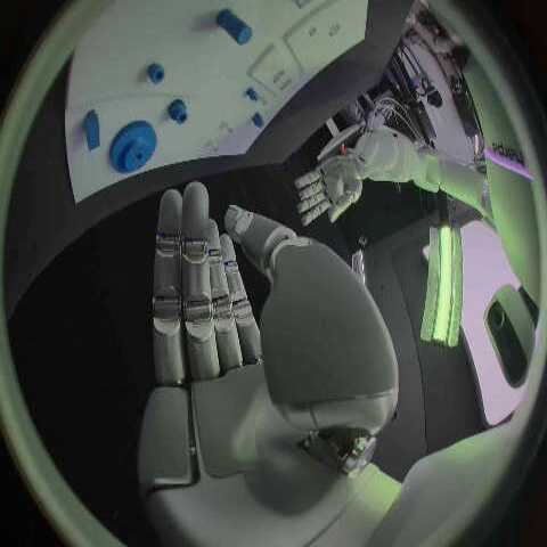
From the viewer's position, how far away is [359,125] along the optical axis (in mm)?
1059

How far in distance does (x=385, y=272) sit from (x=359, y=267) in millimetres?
561

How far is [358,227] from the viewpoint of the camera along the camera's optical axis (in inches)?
105.23

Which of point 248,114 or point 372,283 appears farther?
point 372,283

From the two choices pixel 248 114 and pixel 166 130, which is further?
pixel 248 114

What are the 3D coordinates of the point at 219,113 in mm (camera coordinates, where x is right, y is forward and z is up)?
(-80, 192, 208)

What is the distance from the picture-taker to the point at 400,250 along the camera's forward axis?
1.95m

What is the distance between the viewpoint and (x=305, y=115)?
392 mm

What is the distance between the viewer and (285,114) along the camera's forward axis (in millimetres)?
326

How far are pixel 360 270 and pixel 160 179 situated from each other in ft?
9.33

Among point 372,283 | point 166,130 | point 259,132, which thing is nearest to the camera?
point 166,130

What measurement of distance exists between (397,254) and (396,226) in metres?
0.58

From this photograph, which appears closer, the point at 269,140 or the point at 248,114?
the point at 248,114

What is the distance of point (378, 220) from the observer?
2.38 meters

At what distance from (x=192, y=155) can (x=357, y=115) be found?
5.666 feet

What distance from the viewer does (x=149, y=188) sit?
21.8cm

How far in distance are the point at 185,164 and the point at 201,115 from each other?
10.5 centimetres

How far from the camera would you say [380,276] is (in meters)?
2.01

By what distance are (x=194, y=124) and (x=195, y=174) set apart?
0.489ft

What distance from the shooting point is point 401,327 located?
1330 millimetres

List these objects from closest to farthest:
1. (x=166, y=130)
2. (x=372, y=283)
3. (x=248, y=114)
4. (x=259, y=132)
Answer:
(x=166, y=130) → (x=248, y=114) → (x=259, y=132) → (x=372, y=283)

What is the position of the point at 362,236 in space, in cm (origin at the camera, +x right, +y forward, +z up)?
(185.0, 267.7, 58.6)

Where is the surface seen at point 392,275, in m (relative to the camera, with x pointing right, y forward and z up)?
(1.807, 1.832, -0.017)
